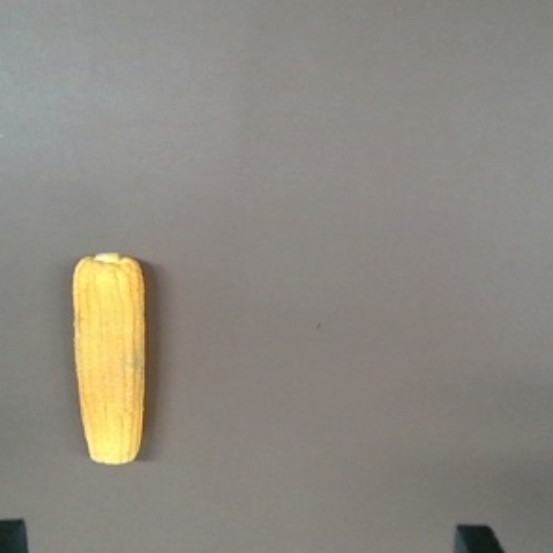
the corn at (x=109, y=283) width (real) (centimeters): 5
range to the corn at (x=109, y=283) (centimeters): 51
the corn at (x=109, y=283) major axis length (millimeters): 156
